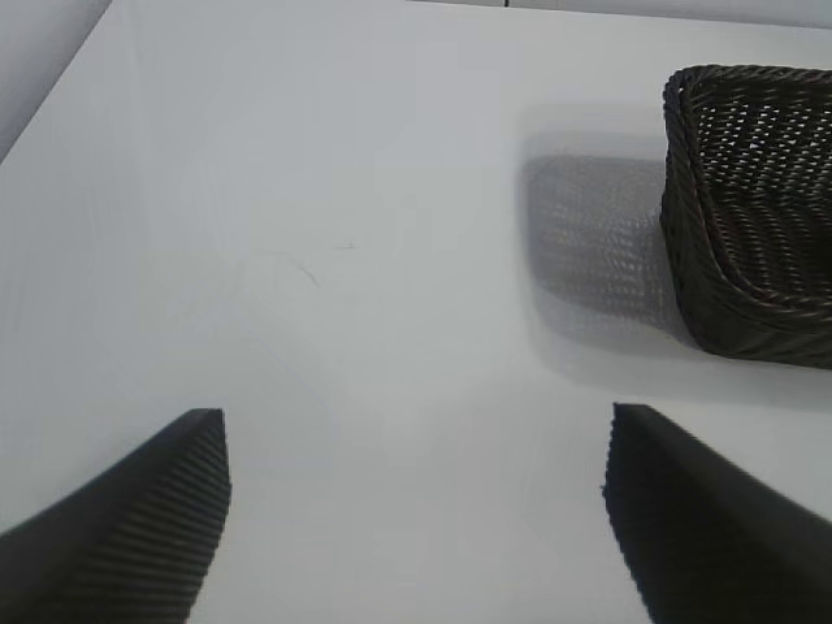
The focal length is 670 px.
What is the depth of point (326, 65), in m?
0.585
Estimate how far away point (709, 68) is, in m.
0.433
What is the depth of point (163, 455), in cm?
9.8
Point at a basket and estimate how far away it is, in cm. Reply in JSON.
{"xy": [746, 200], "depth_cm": 49.6}
